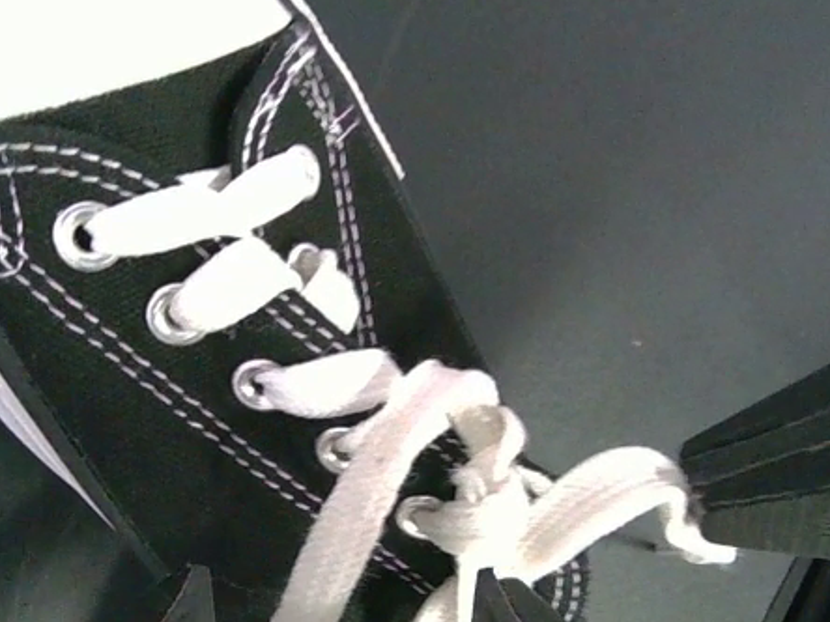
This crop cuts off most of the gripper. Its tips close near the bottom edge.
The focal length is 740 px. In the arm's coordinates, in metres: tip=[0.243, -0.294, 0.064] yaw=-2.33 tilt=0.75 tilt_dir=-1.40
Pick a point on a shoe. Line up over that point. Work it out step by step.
Shoe: pixel (122, 169)
Where the gripper would land: (320, 608)
Error right in the picture ≈ -0.027 m
Error up in the picture ≈ 0.061 m
Picture right, in the arm's axes = (cos(yaw), sin(yaw)) = (cos(-2.33), sin(-2.33)) = (-0.688, -0.725)
Picture up, in the arm's axes = (-sin(yaw), cos(yaw)) = (0.725, -0.688)
Move = error right × picture right + error up × picture up = -0.027 × (-0.688, -0.725) + 0.061 × (0.725, -0.688) = (0.063, -0.022) m
Goal = tip + move = (0.243, -0.294) + (0.063, -0.022) = (0.306, -0.316) m
Distance to move = √(0.063² + (-0.022)²) = 0.067 m
Lined up before the move (within 0.02 m)? 0.067 ≥ 0.02, so no
